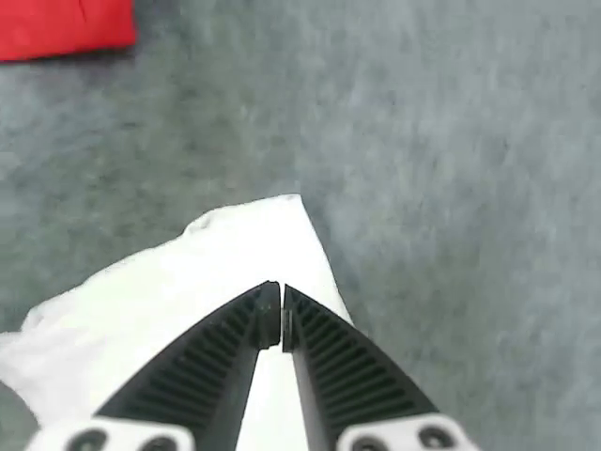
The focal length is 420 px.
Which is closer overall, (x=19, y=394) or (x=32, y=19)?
(x=32, y=19)

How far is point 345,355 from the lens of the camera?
0.10 m

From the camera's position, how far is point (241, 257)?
0.687 feet

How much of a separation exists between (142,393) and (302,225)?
0.14 meters

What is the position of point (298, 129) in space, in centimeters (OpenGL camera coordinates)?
(-0.6, 4.7, -20.5)

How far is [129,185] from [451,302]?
176 mm

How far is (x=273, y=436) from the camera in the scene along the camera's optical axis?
227 mm

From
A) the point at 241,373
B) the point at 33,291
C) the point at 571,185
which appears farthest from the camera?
the point at 571,185

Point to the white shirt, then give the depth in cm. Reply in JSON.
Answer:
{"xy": [188, 273], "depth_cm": 20.6}

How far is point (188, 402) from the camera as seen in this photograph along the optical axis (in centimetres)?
8.2

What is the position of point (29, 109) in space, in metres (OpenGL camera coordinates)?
(-0.122, 0.051, -0.185)

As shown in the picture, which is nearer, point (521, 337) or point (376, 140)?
point (376, 140)

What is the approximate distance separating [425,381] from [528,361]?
0.205 feet

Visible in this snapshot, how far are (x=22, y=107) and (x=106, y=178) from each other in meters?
0.04

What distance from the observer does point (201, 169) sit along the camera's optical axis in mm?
201

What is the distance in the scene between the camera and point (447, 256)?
0.747 feet

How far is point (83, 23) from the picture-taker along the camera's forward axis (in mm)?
167

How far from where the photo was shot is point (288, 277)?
21.4 centimetres
